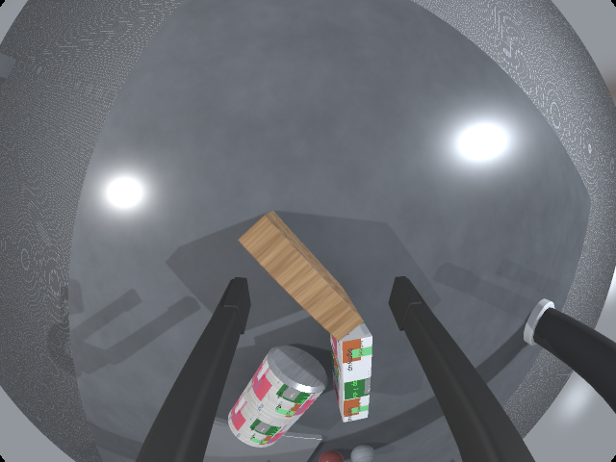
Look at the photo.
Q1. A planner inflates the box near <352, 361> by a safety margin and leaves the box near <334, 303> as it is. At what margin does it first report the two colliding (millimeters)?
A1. 10

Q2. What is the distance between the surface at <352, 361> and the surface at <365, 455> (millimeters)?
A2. 252

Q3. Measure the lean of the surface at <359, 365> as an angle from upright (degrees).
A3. 90

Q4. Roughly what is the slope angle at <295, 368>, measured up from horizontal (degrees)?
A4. 90

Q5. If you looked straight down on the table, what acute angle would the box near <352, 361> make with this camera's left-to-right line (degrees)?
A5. 85

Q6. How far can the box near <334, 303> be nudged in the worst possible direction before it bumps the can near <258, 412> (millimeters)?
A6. 60

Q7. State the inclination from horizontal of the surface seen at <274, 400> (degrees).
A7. 22

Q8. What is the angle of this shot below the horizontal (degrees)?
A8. 82

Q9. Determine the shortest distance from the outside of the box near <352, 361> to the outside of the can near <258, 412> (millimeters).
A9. 10

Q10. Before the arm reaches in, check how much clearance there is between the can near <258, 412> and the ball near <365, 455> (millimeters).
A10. 152

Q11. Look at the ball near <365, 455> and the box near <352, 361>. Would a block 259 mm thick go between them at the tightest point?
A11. no

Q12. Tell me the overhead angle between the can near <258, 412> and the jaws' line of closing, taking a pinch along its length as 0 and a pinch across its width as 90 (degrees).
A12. 62

